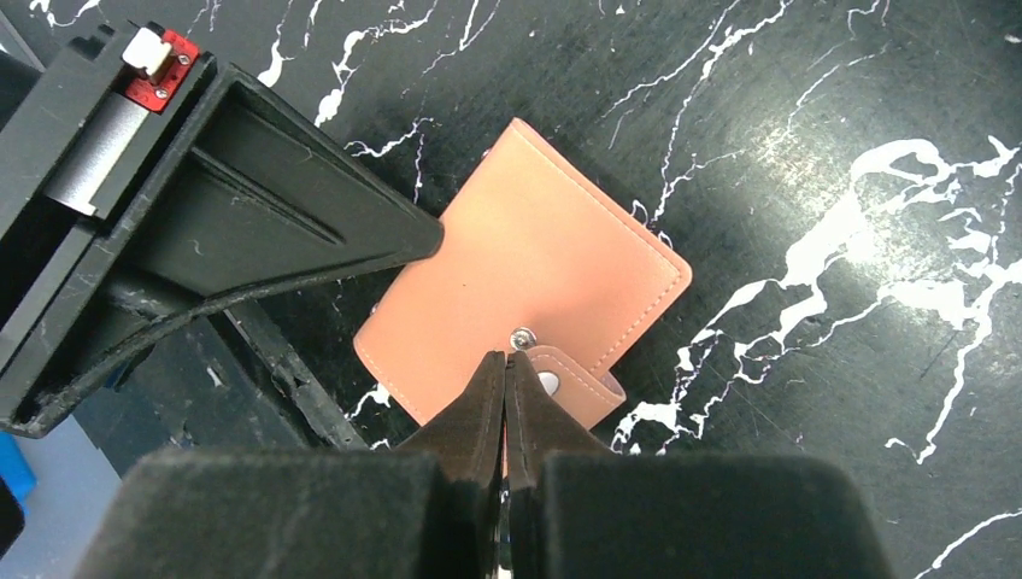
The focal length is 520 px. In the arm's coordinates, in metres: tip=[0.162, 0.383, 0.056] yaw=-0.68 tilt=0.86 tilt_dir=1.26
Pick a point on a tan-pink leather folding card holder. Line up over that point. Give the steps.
Tan-pink leather folding card holder: at (547, 280)
Where the gripper would land: (532, 347)
Error right in the image ≈ 0.005 m
Error up in the image ≈ 0.022 m
Image right, in the arm's axes = (cos(yaw), sin(yaw)) = (cos(-0.68), sin(-0.68)) = (0.778, -0.629)
Image up, in the arm's axes = (-sin(yaw), cos(yaw)) = (0.629, 0.778)
Move = error right × image right + error up × image up = 0.005 × (0.778, -0.629) + 0.022 × (0.629, 0.778) = (0.018, 0.014) m
New position = tip + move = (0.162, 0.383) + (0.018, 0.014) = (0.180, 0.397) m
Distance to move = √(0.018² + 0.014²) = 0.023 m
Lined up to begin with (within 0.02 m)? 0.023 ≥ 0.02, so no
